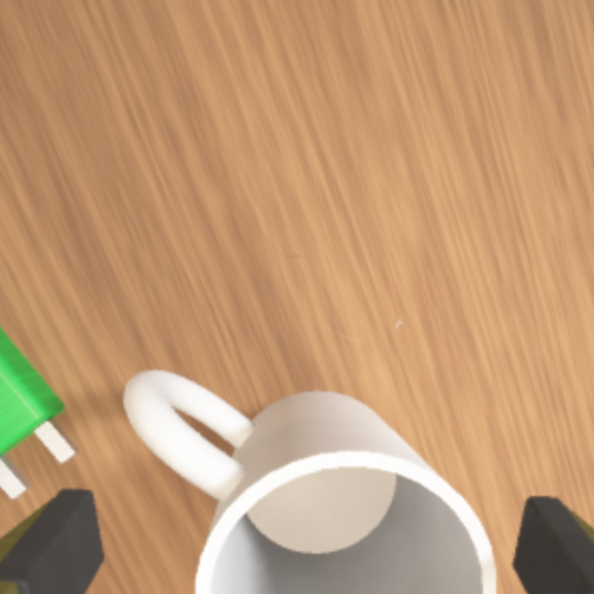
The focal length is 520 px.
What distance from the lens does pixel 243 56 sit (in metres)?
0.196

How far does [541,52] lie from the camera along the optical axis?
0.200 meters

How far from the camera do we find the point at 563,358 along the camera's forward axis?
19.5cm

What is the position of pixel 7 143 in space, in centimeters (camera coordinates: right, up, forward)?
(-9.6, 4.7, 19.1)

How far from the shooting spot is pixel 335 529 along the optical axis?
0.606 feet

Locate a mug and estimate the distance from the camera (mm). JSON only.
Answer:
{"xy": [324, 554], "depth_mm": 182}

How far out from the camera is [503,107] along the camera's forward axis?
19.9cm

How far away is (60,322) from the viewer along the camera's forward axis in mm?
189

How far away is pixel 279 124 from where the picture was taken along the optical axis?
195mm

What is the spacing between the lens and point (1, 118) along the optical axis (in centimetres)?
19.2
